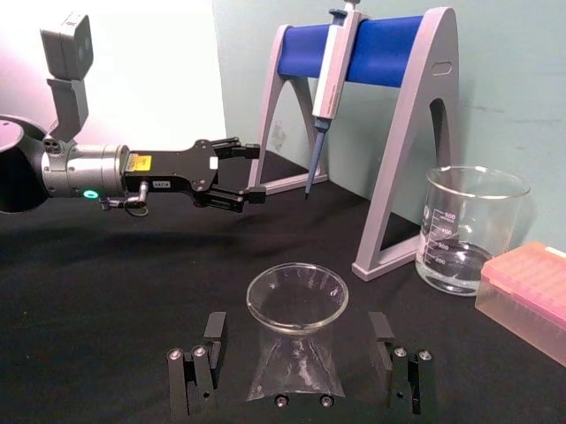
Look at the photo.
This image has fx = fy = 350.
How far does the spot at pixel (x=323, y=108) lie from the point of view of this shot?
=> 41.5 cm
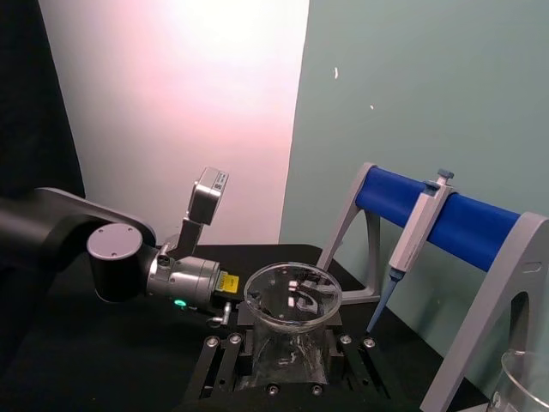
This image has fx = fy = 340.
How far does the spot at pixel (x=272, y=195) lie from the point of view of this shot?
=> 115.6 cm
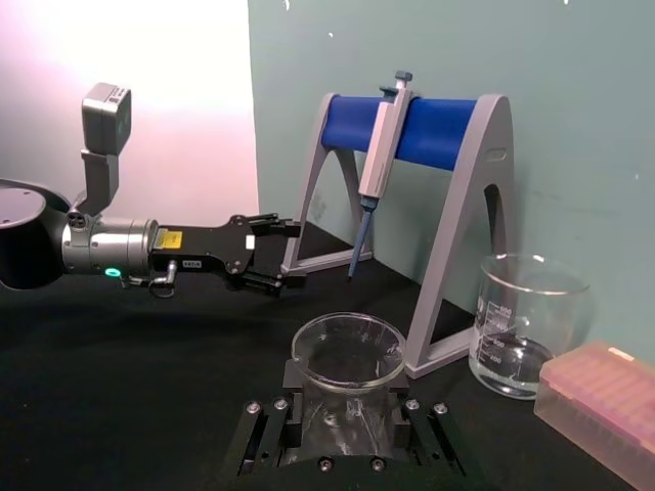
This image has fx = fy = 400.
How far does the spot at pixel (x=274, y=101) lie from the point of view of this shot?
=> 96.6 cm
